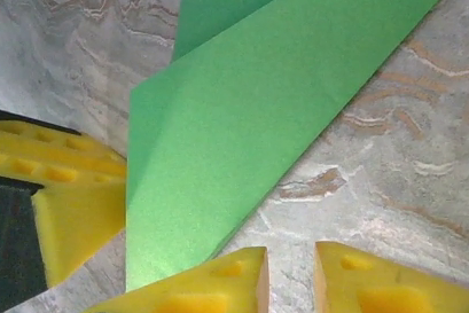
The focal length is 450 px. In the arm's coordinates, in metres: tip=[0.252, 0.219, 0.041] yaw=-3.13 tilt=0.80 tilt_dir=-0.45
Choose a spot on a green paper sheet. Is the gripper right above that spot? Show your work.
Green paper sheet: at (223, 122)
Going straight down, the gripper lands at: (363, 226)
Gap right in the picture ≈ -0.043 m
Gap up in the picture ≈ 0.023 m
Picture right, in the arm's axes = (cos(yaw), sin(yaw)) = (cos(-3.13), sin(-3.13)) = (-1.000, -0.012)
Picture up, in the arm's axes = (-sin(yaw), cos(yaw)) = (0.012, -1.000)
Move = gap right × picture right + gap up × picture up = -0.043 × (-1.000, -0.012) + 0.023 × (0.012, -1.000) = (0.043, -0.022) m
Target = tip + move = (0.252, 0.219) + (0.043, -0.022) = (0.295, 0.197) m
Distance to move = √(0.043² + (-0.022)²) = 0.048 m
Lined up (within 0.02 m)? 0.048 ≥ 0.02, so no
